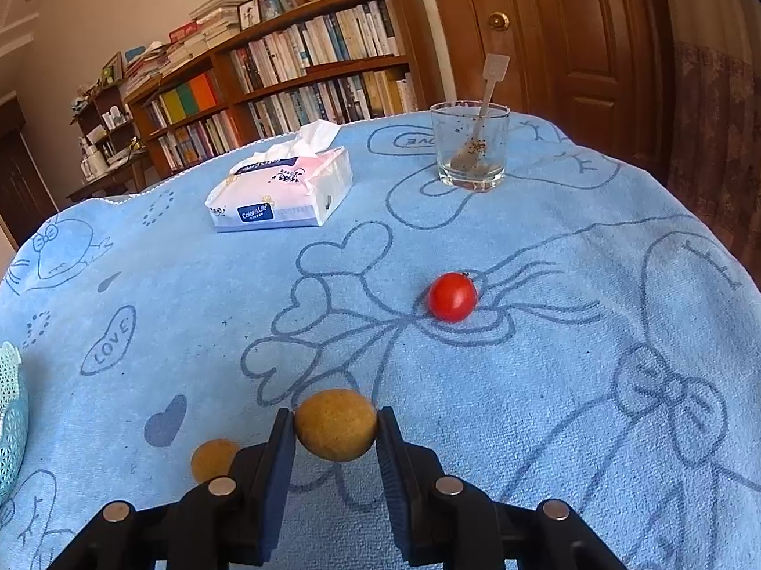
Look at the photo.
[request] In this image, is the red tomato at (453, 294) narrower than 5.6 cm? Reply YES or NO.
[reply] YES
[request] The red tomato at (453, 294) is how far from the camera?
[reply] The red tomato at (453, 294) sits about 18.5 cm away.
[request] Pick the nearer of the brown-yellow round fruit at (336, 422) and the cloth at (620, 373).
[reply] The nearer one is the brown-yellow round fruit.
